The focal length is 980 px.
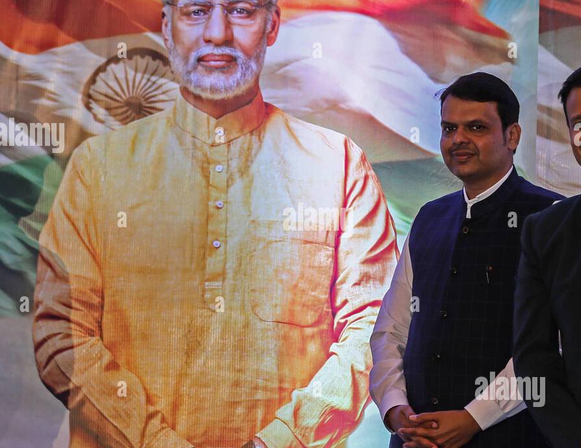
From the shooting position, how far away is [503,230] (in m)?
3.69

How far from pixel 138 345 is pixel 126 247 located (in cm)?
42

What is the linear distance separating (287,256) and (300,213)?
192 millimetres

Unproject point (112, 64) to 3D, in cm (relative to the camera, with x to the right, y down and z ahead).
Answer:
(-77, -69, 430)

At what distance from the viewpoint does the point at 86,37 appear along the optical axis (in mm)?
4317

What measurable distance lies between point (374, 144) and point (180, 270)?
0.99 meters

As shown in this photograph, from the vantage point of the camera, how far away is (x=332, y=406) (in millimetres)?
4086

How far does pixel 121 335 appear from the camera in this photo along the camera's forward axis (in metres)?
4.16

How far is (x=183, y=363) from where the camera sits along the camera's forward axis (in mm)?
4121

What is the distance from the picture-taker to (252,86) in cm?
426

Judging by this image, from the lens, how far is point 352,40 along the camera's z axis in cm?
423

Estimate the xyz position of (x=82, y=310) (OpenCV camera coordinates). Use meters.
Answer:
(-0.89, 0.37, 4.19)

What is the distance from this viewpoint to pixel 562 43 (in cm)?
416

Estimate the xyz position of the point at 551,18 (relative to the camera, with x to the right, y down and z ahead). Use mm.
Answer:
(1115, -877, 4176)

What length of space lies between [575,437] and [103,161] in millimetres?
2273

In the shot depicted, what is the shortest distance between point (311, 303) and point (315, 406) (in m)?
0.43

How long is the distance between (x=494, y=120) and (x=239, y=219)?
44.9 inches

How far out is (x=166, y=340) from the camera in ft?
13.6
